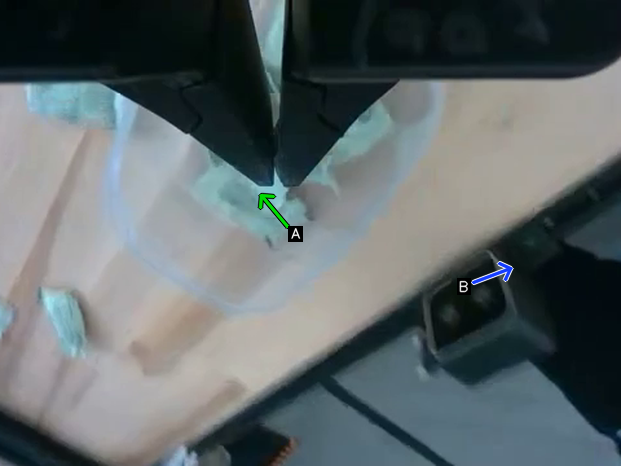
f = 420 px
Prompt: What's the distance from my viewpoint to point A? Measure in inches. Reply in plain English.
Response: Measured from the camera, point A is 8.2 inches away.

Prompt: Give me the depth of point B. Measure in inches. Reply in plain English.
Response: The z-distance from the camera to point B is 7.1 inches.

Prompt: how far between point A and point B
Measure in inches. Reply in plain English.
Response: Point B lies at a distance from point A of about 4.7 inches.

